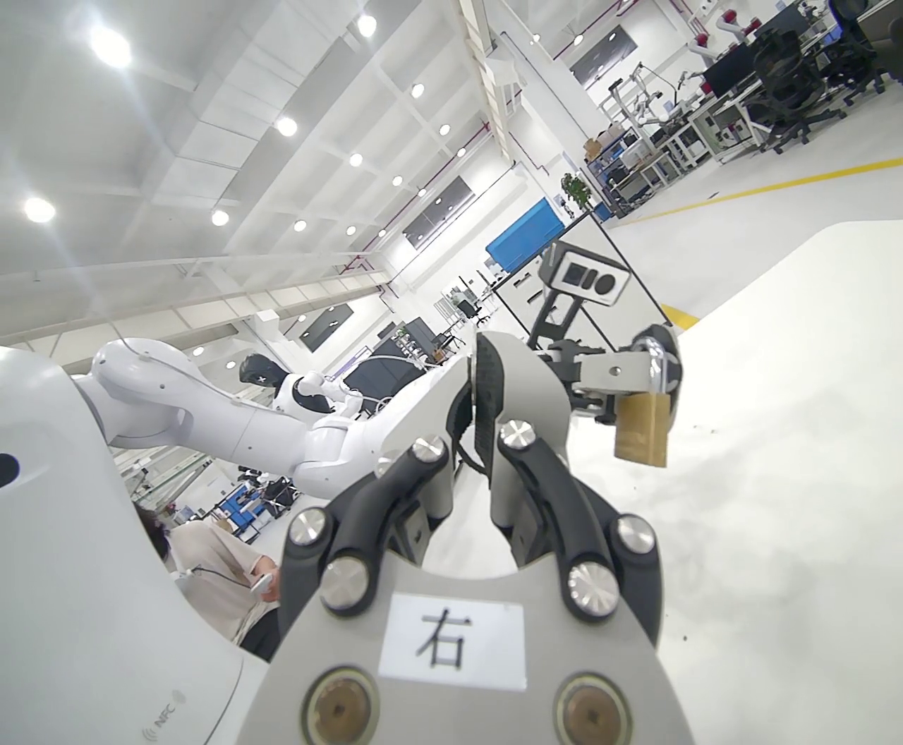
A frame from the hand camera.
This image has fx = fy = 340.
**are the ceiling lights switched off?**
No, the ceiling lights are on.

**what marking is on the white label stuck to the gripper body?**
a black Chinese character, 右

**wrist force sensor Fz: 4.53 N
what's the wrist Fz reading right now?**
The wrist Fz reading is 4.53 N.

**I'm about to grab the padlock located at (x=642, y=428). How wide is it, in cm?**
2.5 cm

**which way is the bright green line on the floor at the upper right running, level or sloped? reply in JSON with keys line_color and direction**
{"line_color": "yellow, not green", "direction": "sloped, rising to the right"}

